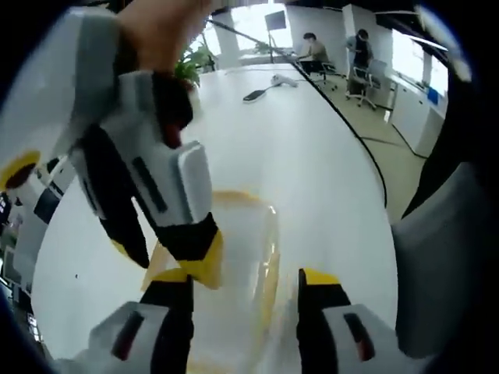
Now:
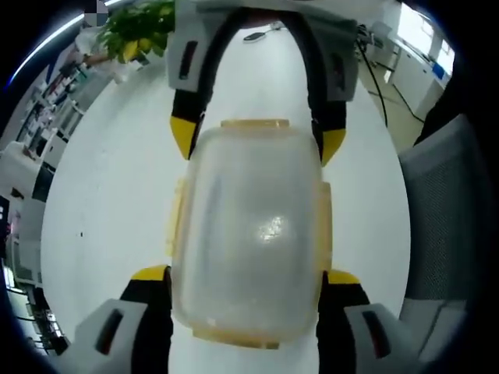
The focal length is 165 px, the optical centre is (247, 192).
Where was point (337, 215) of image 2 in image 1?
hidden
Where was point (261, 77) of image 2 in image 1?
[252, 151]
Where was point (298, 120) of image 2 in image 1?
[283, 205]
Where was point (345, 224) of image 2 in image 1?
hidden
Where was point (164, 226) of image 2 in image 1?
hidden
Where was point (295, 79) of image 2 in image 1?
[287, 152]
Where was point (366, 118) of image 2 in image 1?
[359, 191]
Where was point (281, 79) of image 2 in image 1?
[272, 152]
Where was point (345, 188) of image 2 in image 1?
hidden
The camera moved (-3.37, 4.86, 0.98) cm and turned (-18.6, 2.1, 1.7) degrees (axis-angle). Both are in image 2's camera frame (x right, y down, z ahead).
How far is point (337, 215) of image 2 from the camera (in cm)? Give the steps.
In image 1: hidden, so can't triangulate
Depth ≈ 17.0 cm
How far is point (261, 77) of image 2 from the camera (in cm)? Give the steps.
In image 1: (252, 151)
Lens distortion: too large to triangulate
Depth ≈ 27.6 cm
